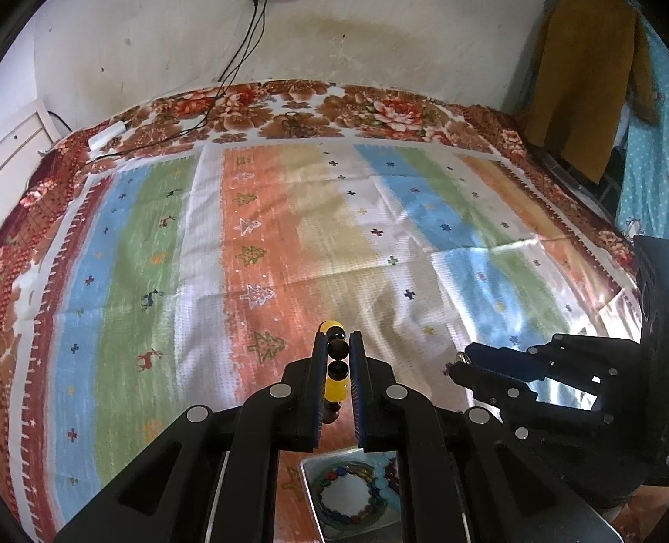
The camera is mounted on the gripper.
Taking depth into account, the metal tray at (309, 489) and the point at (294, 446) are 5.5 inches apart.
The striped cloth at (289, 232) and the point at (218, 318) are 6.6 inches apart.
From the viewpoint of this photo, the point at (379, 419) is 2.7 inches away.
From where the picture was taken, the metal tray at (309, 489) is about 5.8 inches away.
